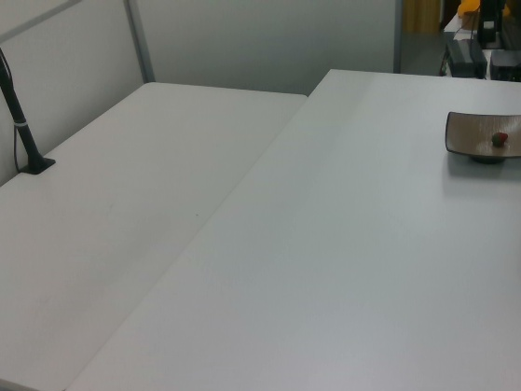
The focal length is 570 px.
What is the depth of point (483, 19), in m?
0.964
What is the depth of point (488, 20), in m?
0.965
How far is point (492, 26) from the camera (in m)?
0.980
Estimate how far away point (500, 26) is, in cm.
106.4
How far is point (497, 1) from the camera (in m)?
0.972
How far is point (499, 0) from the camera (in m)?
0.971
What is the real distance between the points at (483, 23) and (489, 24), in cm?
1.4
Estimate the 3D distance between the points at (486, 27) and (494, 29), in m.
0.014
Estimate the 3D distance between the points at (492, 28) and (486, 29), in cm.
1.0
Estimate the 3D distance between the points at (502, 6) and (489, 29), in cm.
10.0
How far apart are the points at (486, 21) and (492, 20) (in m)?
0.009
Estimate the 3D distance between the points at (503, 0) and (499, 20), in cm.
4.1
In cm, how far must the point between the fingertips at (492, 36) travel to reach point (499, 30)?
4.3
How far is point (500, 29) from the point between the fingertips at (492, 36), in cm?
4.4
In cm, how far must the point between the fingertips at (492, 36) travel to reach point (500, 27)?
4.4
